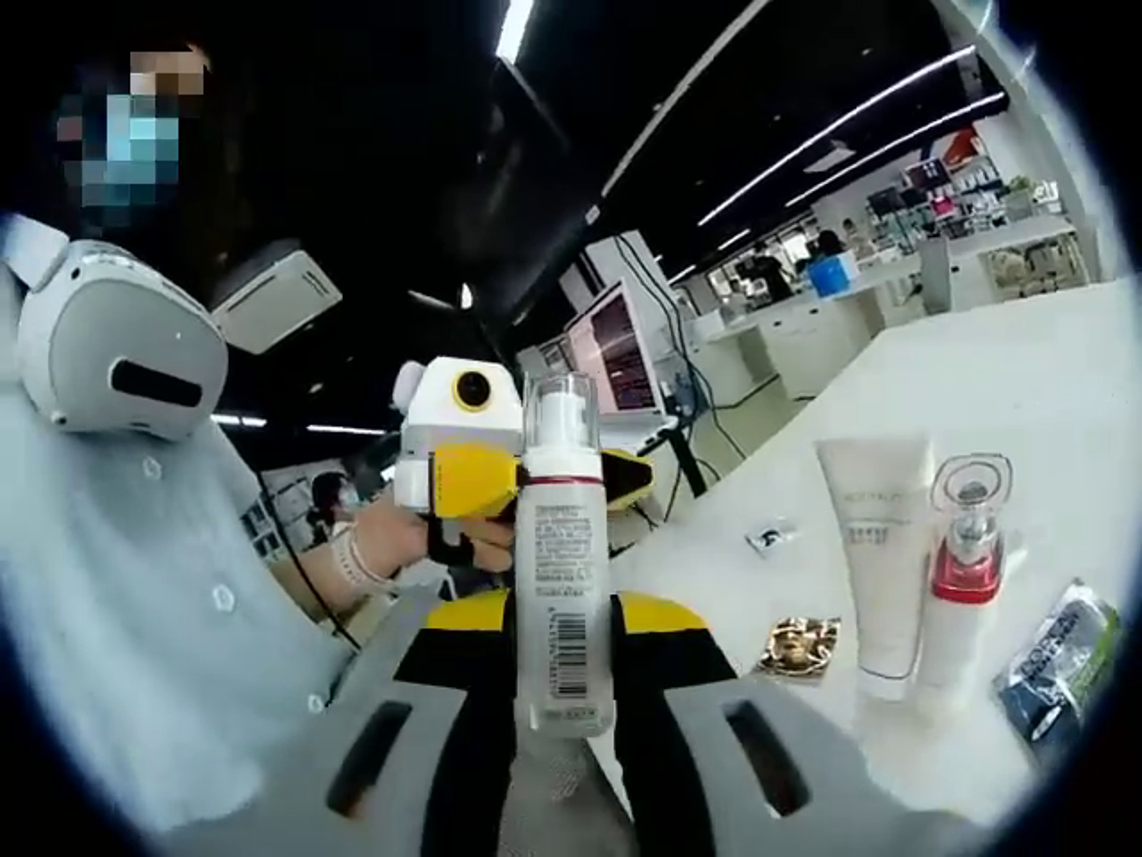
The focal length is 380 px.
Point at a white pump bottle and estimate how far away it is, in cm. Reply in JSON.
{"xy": [564, 572], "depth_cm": 10.2}
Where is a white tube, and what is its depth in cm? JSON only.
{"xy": [875, 557], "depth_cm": 12.0}
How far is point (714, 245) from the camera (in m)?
4.683
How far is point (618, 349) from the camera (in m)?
0.641
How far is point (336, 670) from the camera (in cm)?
18.6
